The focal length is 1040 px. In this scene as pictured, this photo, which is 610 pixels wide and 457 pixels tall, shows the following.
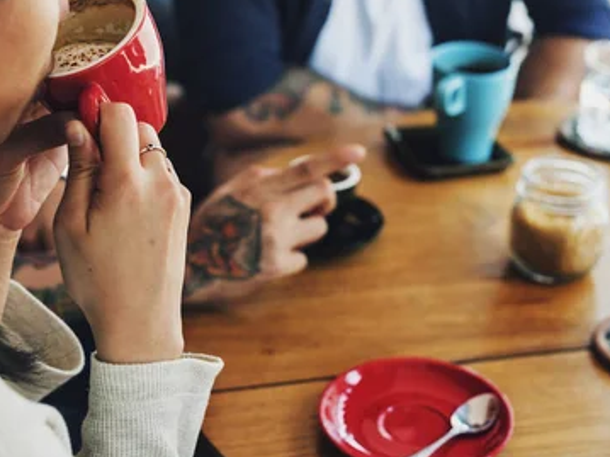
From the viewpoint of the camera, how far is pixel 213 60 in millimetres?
2061

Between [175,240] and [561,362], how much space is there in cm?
44

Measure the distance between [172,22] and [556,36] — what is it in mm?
1139

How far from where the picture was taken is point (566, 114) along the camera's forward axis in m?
1.69

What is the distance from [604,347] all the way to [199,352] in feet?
1.45

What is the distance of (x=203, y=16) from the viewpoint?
81.0 inches

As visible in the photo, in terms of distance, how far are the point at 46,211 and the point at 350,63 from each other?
92 cm

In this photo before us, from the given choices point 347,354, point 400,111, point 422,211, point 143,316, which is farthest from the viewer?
point 400,111

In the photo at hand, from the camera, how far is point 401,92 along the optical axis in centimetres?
230

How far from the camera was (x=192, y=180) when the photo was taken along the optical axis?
2.67m

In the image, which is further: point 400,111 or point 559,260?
point 400,111

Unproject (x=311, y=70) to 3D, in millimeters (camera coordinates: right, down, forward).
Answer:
(14, -328, 2165)

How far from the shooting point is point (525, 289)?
1253mm

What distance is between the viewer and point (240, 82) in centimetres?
206

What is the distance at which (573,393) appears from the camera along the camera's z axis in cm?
108

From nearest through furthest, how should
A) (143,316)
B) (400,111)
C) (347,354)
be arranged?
(143,316) < (347,354) < (400,111)

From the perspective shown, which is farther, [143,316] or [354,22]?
[354,22]

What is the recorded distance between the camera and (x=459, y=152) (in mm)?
1527

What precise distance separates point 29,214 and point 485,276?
0.55 m

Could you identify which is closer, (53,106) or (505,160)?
(53,106)

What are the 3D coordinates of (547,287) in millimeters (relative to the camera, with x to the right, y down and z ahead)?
(292, 71, 1257)

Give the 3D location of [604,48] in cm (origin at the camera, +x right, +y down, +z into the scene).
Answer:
(48, -29, 169)

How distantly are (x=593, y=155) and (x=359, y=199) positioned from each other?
15.1 inches
